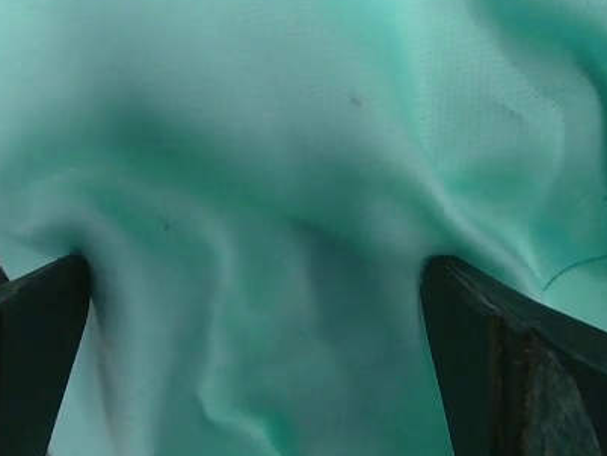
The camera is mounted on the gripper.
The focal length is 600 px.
Question: From where this photo was taken, how far away is the surface at (x=257, y=73)?
Answer: about 125 mm

Question: Answer this for the image: the surface at (x=343, y=169) closer to the camera than the surface at (x=594, y=397)? True or false?
Answer: false

Question: Quick one: depth of the surface at (x=203, y=323)?
Answer: about 143 mm

Question: Not the pixel distance, the real one: how far is the surface at (x=88, y=299) from the surface at (x=203, y=323)?
Answer: about 30 mm

